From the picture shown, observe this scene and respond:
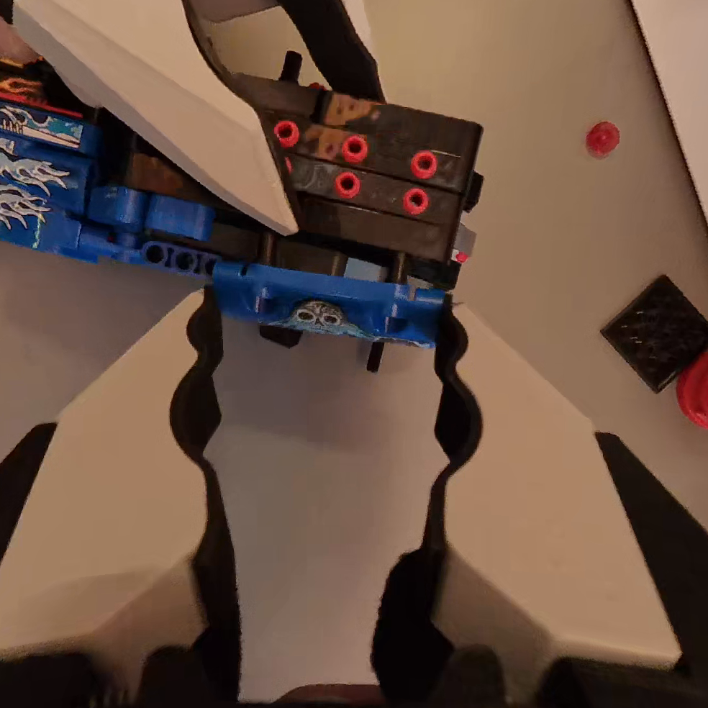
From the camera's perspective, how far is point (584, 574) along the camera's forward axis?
0.070 meters

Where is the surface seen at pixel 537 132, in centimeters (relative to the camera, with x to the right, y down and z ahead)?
(6.9, -8.4, 22.2)

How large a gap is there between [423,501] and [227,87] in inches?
6.55

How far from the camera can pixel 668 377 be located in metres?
0.226

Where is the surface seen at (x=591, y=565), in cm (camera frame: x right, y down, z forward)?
(2.8, 2.6, 7.1)

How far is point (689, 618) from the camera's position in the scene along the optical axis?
0.066 meters

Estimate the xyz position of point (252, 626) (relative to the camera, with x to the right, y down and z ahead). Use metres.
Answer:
(-0.039, 0.106, 0.224)

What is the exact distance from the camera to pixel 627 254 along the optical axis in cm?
22.6

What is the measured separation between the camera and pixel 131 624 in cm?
6.3

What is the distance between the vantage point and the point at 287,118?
0.131 m

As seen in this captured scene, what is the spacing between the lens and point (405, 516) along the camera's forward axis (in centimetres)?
22.5

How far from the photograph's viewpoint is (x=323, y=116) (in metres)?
0.132

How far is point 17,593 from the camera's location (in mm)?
64
